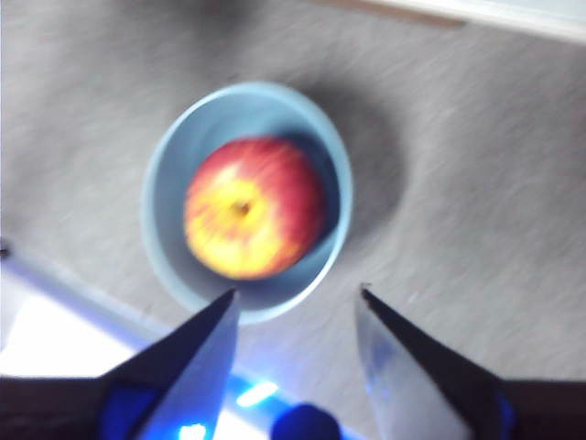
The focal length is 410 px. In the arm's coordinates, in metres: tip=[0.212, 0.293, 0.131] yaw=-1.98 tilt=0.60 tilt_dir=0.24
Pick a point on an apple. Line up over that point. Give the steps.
Apple: at (255, 217)
Going straight down, the gripper lands at: (299, 298)
Error right in the picture ≈ -0.044 m
Error up in the picture ≈ 0.032 m
Picture right, in the arm's axes = (cos(yaw), sin(yaw)) = (cos(-1.98), sin(-1.98)) = (-0.398, -0.917)
Picture up, in the arm's axes = (-sin(yaw), cos(yaw)) = (0.917, -0.398)
Move = error right × picture right + error up × picture up = -0.044 × (-0.398, -0.917) + 0.032 × (0.917, -0.398) = (0.047, 0.028) m
Target = tip + move = (0.212, 0.293) + (0.047, 0.028) = (0.259, 0.321) m
Length of the move = √(0.047² + 0.028²) = 0.055 m
Lined up before moving (within 0.02 m)? 0.055 ≥ 0.02, so no
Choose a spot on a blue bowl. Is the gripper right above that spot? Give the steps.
Blue bowl: at (249, 109)
Going straight down, the gripper lands at: (299, 298)
Error right in the picture ≈ -0.058 m
Error up in the picture ≈ 0.093 m
Picture right, in the arm's axes = (cos(yaw), sin(yaw)) = (cos(-1.98), sin(-1.98)) = (-0.398, -0.917)
Picture up, in the arm's axes = (-sin(yaw), cos(yaw)) = (0.917, -0.398)
Move = error right × picture right + error up × picture up = -0.058 × (-0.398, -0.917) + 0.093 × (0.917, -0.398) = (0.108, 0.016) m
Target = tip + move = (0.212, 0.293) + (0.108, 0.016) = (0.320, 0.309) m
Length of the move = √(0.108² + 0.016²) = 0.109 m
Lined up (within 0.02 m)? 0.109 ≥ 0.02, so no
